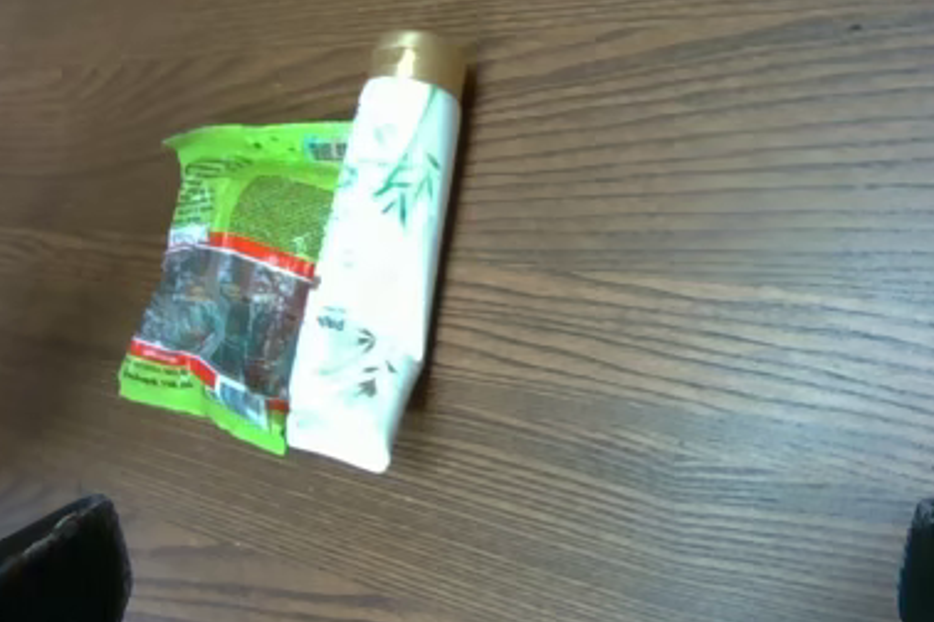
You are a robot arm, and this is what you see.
Robot, how far forward along the gripper's axis is the white bottle at 371,302 from your fingertips?
A) 1712 mm
B) 905 mm
C) 479 mm
D) 253 mm
Answer: D
Can you confirm the white bottle at 371,302 lies to the right of the end effector?
A) Yes
B) No
Answer: B
The green packet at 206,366 — depth?
A) 420 mm
B) 134 mm
C) 237 mm
Answer: A
